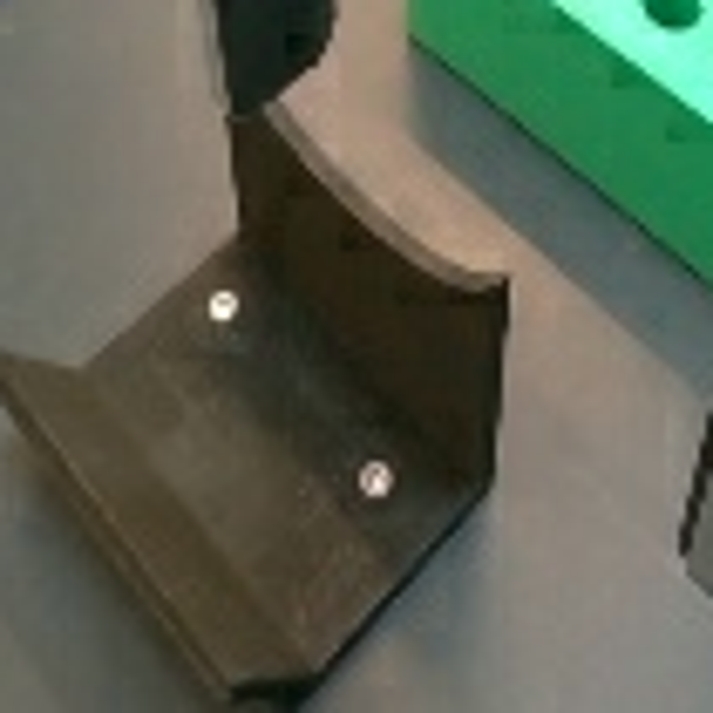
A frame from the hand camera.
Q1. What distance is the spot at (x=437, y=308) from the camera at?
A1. 30.7 centimetres.

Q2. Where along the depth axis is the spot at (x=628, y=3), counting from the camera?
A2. 37.8 centimetres.

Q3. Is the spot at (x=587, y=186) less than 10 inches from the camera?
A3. No.

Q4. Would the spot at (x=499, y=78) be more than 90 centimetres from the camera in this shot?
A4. No.

